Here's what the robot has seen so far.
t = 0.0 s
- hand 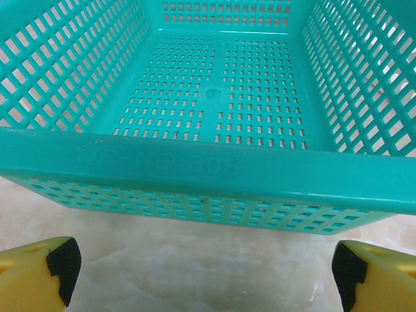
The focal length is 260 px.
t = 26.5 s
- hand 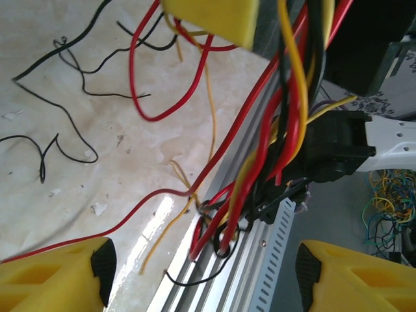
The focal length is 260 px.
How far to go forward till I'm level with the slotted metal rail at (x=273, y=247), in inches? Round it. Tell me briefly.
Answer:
About 9 inches, forward only.
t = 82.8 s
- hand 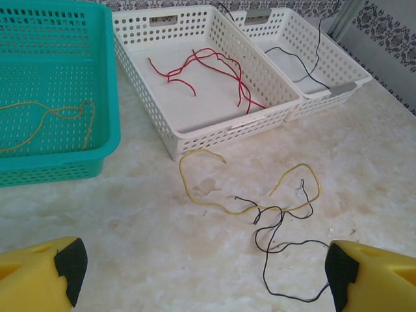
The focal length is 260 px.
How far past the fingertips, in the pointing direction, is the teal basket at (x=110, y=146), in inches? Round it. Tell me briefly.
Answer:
8 inches or so.
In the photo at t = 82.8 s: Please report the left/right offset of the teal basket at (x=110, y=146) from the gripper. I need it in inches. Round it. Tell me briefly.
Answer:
Roughly 4 inches left.
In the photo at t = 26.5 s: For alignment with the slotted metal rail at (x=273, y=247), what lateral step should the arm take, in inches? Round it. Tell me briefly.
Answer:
For the slotted metal rail at (x=273, y=247): 4 inches right.
